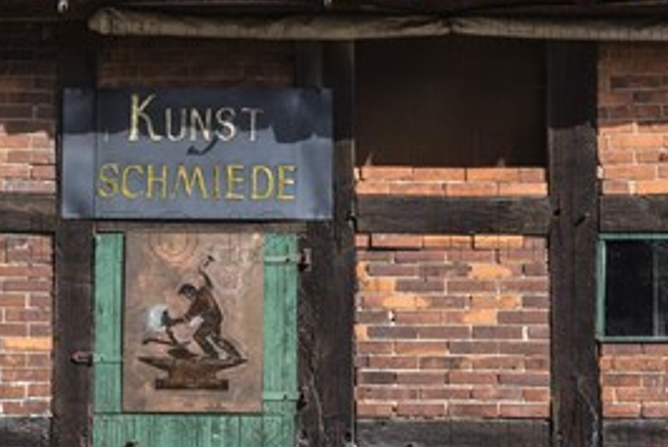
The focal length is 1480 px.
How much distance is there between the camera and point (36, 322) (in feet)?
23.7

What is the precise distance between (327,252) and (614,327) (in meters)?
1.45

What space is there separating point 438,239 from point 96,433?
6.35ft

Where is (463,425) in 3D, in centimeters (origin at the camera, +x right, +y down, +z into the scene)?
(63, 99, 728)

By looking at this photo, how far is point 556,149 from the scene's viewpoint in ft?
24.6

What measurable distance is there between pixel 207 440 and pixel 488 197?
1.84 m

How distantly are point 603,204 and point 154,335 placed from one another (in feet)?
7.55

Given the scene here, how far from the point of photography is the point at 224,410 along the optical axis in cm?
721

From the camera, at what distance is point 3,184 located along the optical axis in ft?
24.0

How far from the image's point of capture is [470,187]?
748 cm

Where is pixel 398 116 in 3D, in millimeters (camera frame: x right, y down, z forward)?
(319, -536, 7590)

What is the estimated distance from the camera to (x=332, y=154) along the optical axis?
293 inches

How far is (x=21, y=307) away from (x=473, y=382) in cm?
226

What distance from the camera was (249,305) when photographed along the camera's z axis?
7287 mm

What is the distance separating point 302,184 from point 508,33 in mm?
1245

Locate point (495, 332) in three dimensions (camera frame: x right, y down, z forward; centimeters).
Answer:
(79, 54, 736)

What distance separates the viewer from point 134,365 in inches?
284

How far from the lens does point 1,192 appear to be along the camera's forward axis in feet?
24.0
